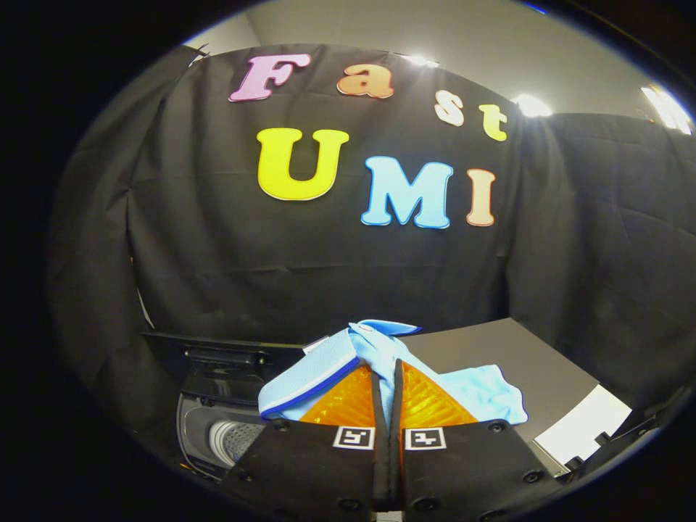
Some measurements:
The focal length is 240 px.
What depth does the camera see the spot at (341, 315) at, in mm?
It's about 931 millimetres away.
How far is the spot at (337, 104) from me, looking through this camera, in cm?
Looks like 71 centimetres.
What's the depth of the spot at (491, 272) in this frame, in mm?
Roughly 1021 millimetres from the viewpoint.
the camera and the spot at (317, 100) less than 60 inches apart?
yes
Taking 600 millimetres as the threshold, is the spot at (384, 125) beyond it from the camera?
yes
